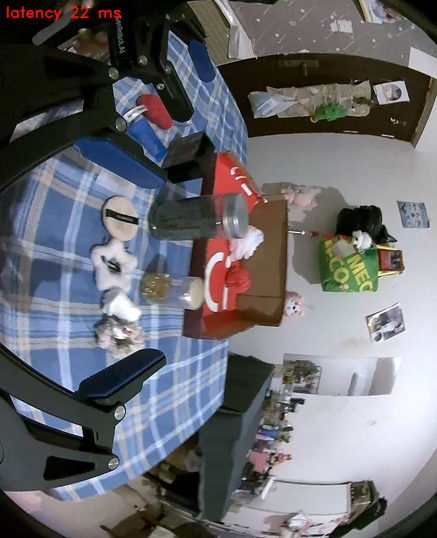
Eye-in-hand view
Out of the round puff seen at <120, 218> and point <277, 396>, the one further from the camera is point <277, 396>.
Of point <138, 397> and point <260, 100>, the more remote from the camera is point <260, 100>.
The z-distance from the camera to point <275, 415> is 1021 mm.
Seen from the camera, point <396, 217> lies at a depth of 1068 mm.
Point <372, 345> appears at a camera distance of 1045 mm.
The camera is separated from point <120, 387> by 66 mm.
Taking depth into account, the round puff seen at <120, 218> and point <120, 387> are 191 mm apart.
